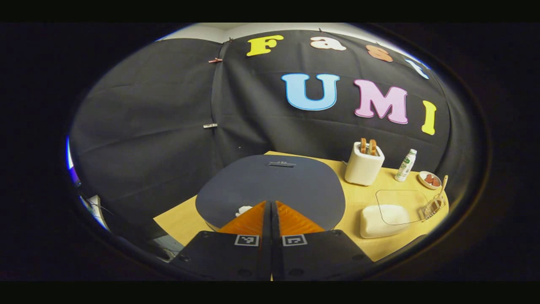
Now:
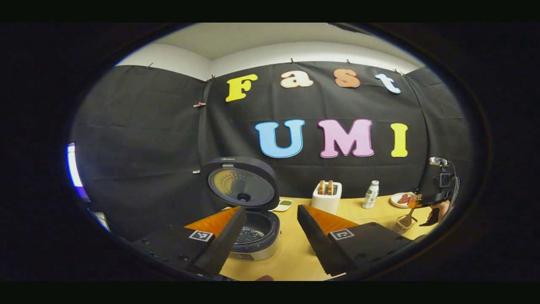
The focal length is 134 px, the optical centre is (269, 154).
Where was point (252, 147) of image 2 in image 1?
[276, 98]
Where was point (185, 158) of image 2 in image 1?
[196, 113]
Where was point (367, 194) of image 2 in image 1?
[403, 164]
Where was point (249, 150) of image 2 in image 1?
[273, 101]
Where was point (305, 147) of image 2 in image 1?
[338, 102]
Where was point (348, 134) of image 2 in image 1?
[385, 97]
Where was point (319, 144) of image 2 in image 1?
[353, 102]
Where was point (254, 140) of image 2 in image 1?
[279, 91]
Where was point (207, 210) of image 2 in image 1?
[219, 172]
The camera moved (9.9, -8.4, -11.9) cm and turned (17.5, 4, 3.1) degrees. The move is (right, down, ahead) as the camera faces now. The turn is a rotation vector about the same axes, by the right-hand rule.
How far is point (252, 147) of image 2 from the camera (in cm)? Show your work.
In image 1: (276, 98)
Lens distortion: too large to triangulate
Estimated depth ≈ 97.5 cm
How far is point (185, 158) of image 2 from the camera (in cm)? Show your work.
In image 1: (196, 113)
Lens distortion: too large to triangulate
Estimated depth ≈ 94.3 cm
